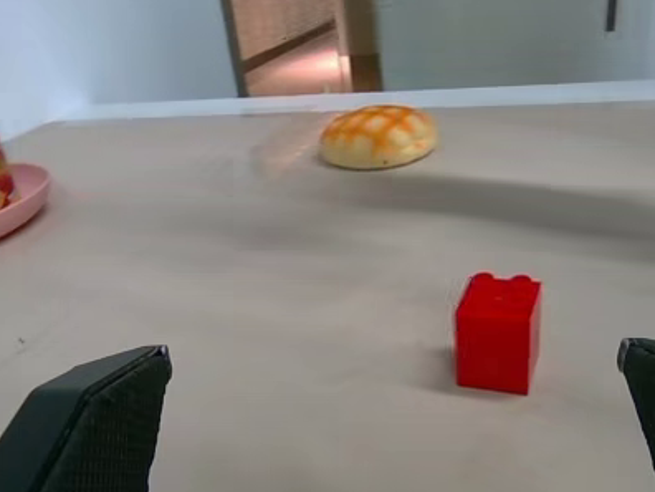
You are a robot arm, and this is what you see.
Give me a length estimate for the red cube. Tell me briefly. close to 1.9 inches
Compared to 2 inches, is the red cube wider? Write 1 for yes and 0 for no. 0
So how far away from us is the red cube in this picture? Tell me briefly. Looks like 10.3 inches.
